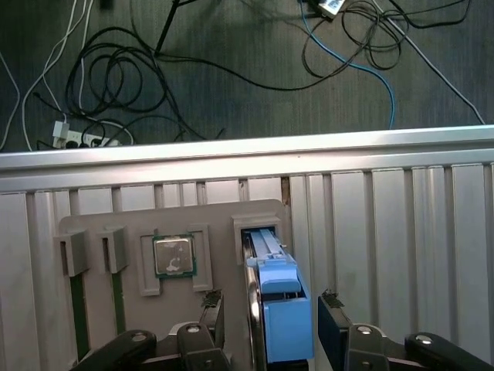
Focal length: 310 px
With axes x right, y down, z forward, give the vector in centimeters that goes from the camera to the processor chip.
[-6.4, 5.5, 26.8]
